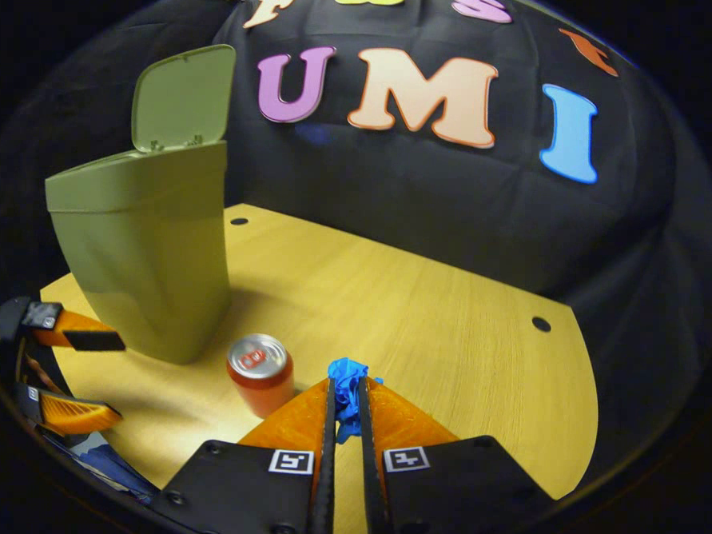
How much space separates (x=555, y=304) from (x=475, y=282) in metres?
0.291

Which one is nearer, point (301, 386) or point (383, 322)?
point (301, 386)

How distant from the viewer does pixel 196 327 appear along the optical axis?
0.289 metres

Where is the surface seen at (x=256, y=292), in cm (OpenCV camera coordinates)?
(-19.2, 5.7, 46.1)

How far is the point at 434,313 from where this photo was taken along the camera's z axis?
0.478 metres

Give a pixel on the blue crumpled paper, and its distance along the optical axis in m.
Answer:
(346, 385), 0.129 m

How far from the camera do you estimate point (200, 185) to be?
23.0 cm

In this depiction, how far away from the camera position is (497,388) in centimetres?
31.7

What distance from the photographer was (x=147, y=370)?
0.242 meters

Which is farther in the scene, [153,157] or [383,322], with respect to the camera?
[383,322]

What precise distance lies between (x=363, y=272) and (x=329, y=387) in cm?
46.1

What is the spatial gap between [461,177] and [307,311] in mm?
491

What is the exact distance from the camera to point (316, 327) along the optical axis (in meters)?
0.407

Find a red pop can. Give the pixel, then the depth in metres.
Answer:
(260, 372), 0.183 metres

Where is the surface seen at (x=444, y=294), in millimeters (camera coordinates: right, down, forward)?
(200, 70, 541)

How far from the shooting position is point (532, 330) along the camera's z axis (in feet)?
1.478

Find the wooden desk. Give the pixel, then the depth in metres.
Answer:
(441, 349), 0.392 metres

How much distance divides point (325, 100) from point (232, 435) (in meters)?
0.832

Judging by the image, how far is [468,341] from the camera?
41.4cm

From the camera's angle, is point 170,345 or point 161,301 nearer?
point 161,301

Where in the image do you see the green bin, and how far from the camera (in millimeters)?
(145, 253), 177 millimeters
